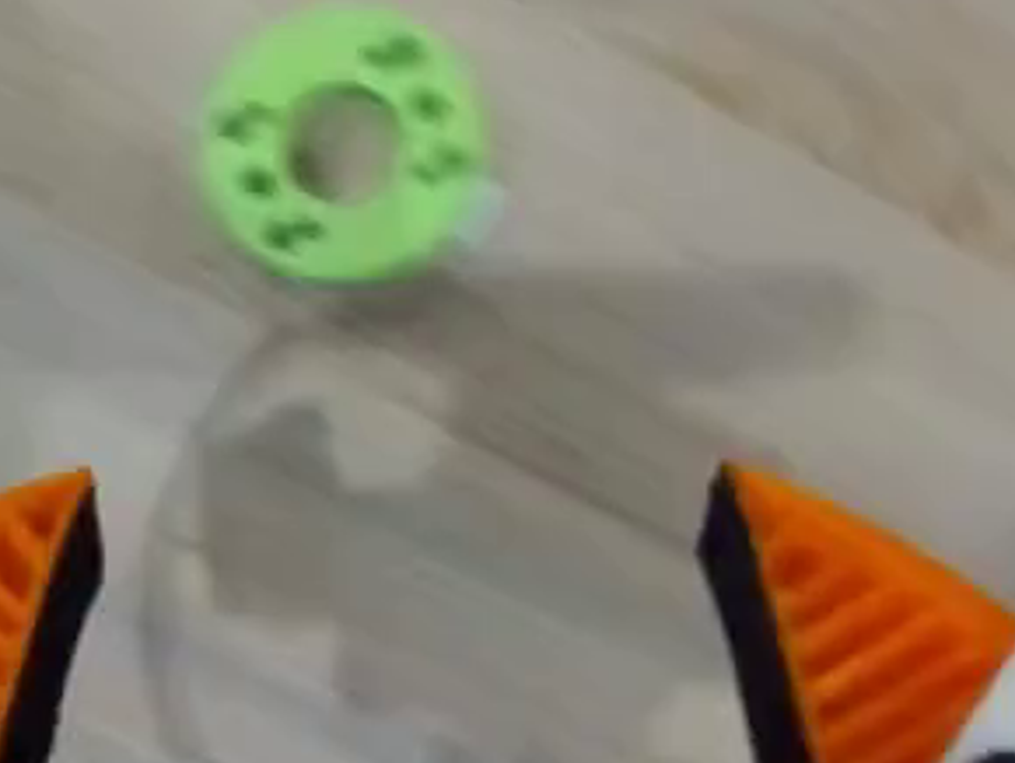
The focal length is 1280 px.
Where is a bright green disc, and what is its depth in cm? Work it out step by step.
Position in the image: (337, 50)
Edges: (204, 145), (484, 145)
Size in pixels = 484 - 204 = 280 px
Physical size ~ 8.8 cm
Distance from the camera = focal length * physical size / size in pixels = 1280 * 8.8 / 280 = 40.2 cm
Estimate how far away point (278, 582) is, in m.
0.433
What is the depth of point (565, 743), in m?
0.438
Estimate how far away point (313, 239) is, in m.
0.404
